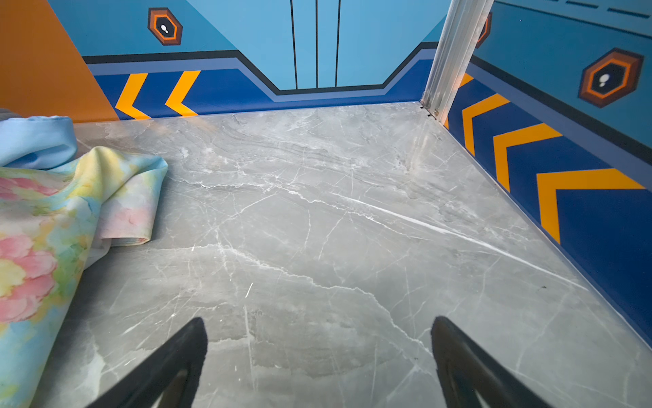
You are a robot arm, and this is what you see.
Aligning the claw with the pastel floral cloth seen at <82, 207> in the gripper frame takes 178 mm left and 2 mm up.
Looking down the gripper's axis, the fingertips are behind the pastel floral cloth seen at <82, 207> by 92 mm.
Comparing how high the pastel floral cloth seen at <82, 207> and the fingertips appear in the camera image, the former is higher.
